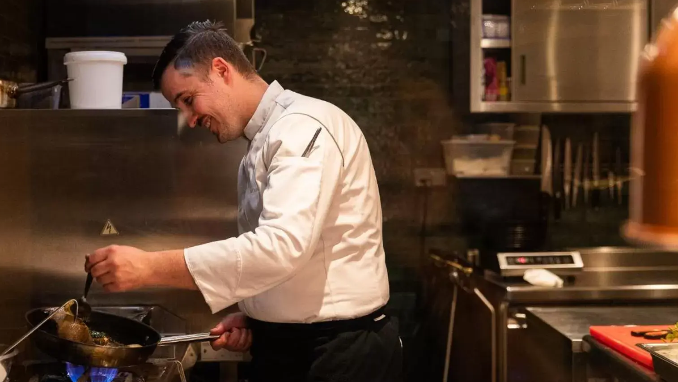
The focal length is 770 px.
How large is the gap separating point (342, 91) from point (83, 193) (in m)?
1.79

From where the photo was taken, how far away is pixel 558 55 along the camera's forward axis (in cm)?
381

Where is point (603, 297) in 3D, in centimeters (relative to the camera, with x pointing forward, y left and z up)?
(327, -110, -44)

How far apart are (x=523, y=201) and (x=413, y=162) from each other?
62cm

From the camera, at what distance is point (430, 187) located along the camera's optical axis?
411cm

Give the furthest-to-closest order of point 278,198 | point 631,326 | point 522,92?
point 522,92, point 631,326, point 278,198

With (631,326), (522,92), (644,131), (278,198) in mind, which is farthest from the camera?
(522,92)

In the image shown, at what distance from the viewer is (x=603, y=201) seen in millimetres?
4181

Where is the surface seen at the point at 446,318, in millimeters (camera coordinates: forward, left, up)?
(3898, -536, -640)

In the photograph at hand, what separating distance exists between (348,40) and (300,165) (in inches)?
94.6

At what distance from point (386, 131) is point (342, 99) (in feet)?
0.94

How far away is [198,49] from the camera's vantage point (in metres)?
1.96

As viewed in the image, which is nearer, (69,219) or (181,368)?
(181,368)

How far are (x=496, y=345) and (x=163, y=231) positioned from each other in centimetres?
154

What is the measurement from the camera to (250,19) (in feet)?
12.0

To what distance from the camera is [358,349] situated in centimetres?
192

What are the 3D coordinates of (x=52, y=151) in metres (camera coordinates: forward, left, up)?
(2.56, 0.97, 0.13)

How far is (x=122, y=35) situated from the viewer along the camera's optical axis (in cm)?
334

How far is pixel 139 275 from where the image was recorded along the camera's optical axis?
1665 mm

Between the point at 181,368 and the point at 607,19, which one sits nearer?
the point at 181,368

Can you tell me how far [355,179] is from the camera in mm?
1948

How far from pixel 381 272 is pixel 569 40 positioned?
2288 mm

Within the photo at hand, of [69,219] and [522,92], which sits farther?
[522,92]
